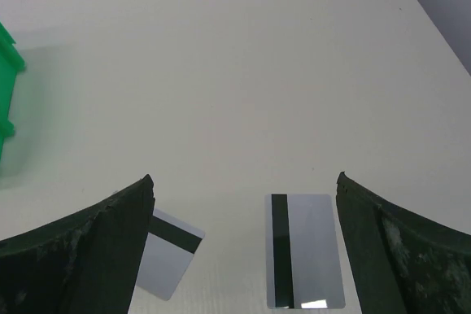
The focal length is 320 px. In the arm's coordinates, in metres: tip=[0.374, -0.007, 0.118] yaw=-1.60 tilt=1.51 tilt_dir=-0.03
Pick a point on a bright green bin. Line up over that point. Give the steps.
Bright green bin: pixel (9, 63)
Going straight down, the gripper lands at: (246, 257)
Offset right in the picture ≈ -0.238 m
Offset up in the picture ≈ 0.182 m
Picture right, in the arm's axes = (cos(yaw), sin(yaw)) = (cos(-1.60), sin(-1.60)) = (-0.029, -1.000)
Picture up, in the arm's axes = (-sin(yaw), cos(yaw)) = (1.000, -0.029)
Move = offset right · picture right + offset up · picture up = -0.238 · (-0.029, -1.000) + 0.182 · (1.000, -0.029) = (0.189, 0.233) m
New position = tip + move = (0.374, -0.007) + (0.189, 0.233) = (0.563, 0.226) m
Length of the move = √(0.189² + 0.233²) = 0.300 m
Already lined up (within 0.02 m)? 0.300 ≥ 0.02, so no
